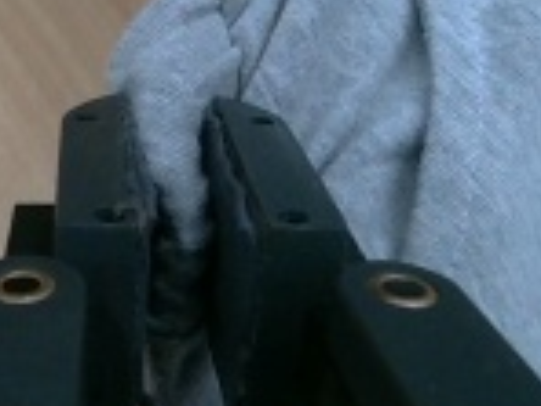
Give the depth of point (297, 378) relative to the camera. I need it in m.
0.085 meters from the camera.

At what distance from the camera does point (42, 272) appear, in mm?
Close to 71 millimeters.

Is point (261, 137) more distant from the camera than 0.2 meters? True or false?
False.

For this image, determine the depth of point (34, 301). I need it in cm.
Looks like 6.8 centimeters.

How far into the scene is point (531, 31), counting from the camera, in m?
Roughly 0.174 meters from the viewpoint.

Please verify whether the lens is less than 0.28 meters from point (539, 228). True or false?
True.

